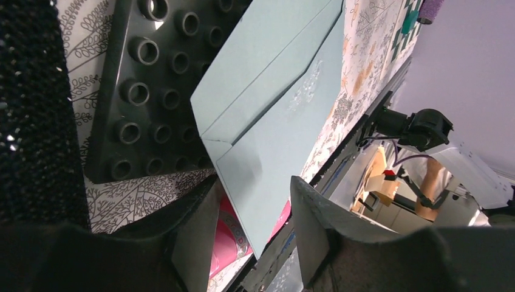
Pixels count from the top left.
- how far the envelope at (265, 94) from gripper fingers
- ~50 mm
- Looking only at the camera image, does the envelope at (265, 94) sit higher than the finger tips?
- yes
